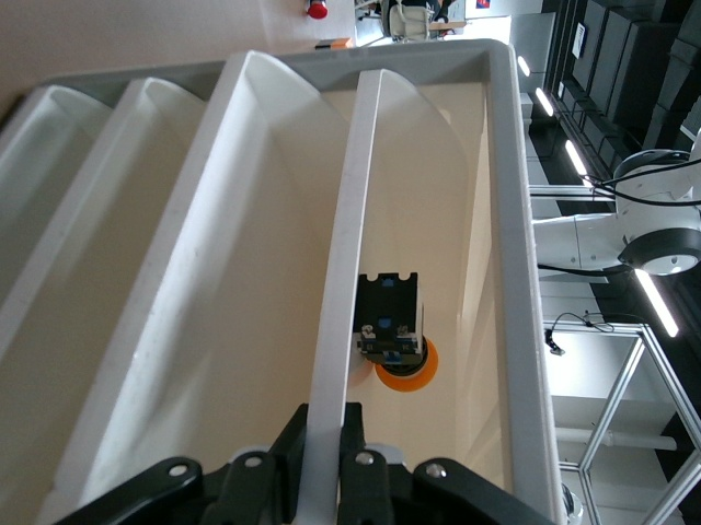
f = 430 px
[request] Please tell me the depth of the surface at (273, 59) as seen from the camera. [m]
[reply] about 0.220 m
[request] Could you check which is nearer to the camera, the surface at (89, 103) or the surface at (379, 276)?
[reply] the surface at (379, 276)
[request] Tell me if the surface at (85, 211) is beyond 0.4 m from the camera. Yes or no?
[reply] no
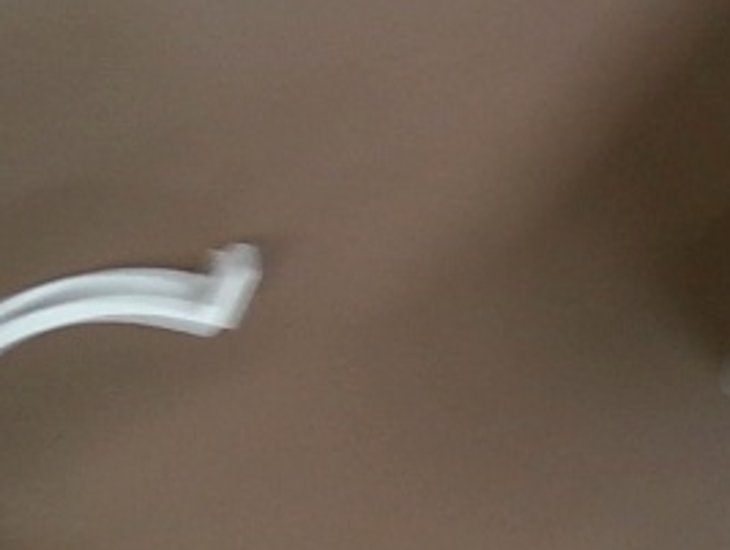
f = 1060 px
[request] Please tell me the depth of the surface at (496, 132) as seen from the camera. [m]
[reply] about 0.424 m
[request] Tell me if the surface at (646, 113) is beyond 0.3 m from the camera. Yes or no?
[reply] yes
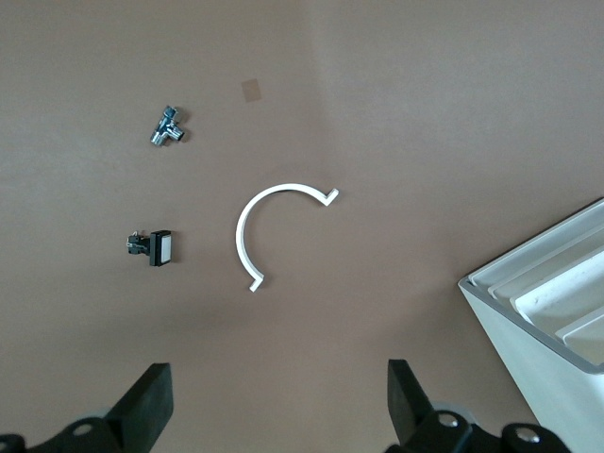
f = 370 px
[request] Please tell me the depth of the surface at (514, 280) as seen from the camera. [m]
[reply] about 0.496 m
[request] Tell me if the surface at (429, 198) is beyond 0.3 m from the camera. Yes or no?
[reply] yes
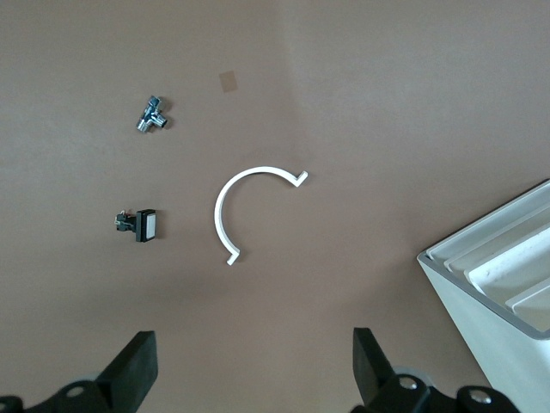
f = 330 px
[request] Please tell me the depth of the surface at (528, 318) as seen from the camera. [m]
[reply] about 0.347 m
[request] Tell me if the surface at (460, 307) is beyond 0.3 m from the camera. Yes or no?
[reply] yes
